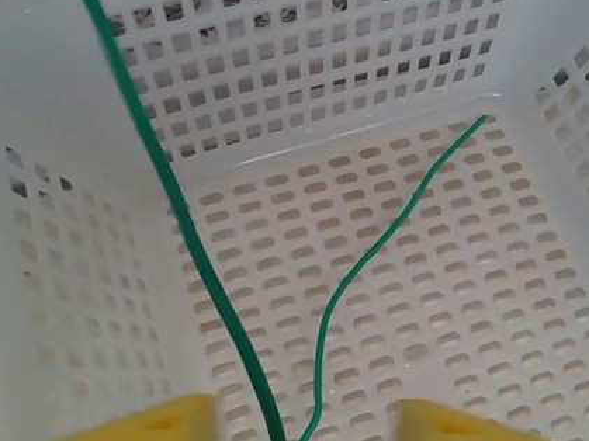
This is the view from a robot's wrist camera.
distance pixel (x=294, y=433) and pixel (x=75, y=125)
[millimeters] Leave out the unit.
146
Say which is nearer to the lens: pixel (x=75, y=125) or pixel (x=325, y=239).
pixel (x=75, y=125)
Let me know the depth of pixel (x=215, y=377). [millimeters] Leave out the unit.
230
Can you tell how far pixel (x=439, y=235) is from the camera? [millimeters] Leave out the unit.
253
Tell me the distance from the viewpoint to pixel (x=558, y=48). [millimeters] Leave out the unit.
244
